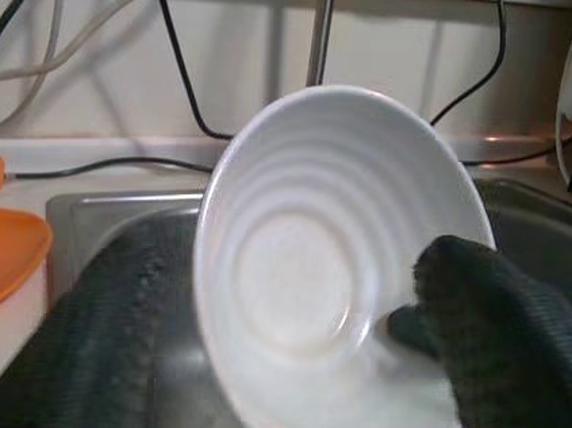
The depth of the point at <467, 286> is 8.7 cm.
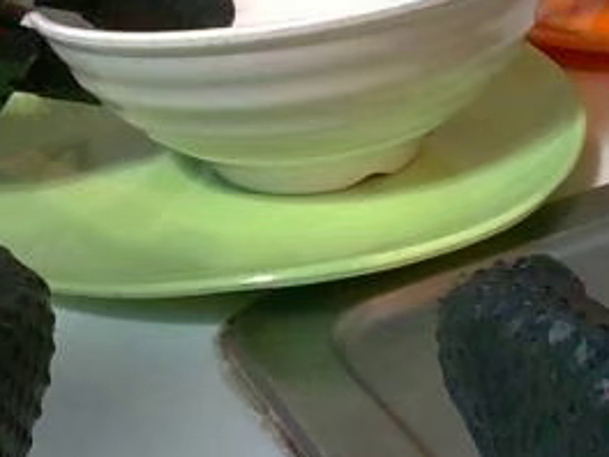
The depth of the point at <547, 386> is 8.3 cm.
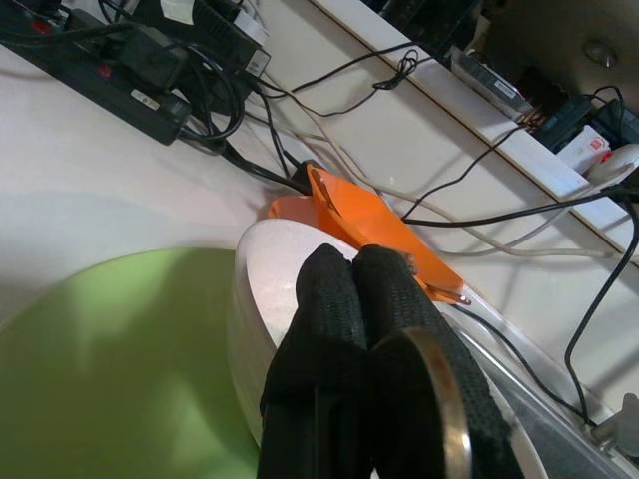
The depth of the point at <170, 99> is 37.9 cm.
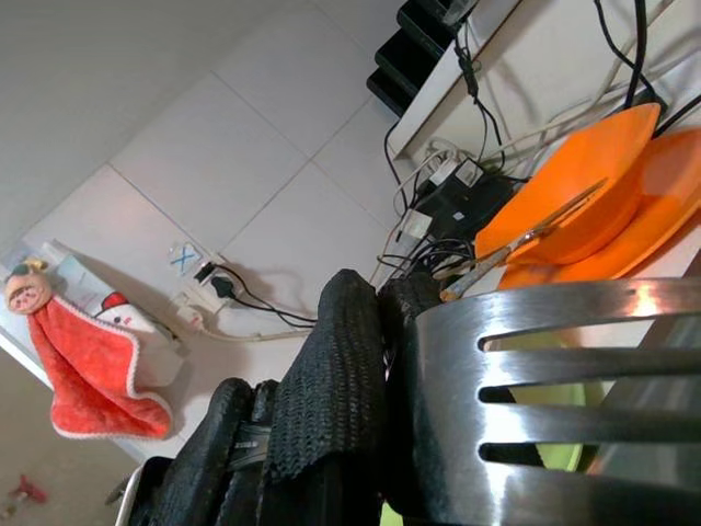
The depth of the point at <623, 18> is 42.4 cm.
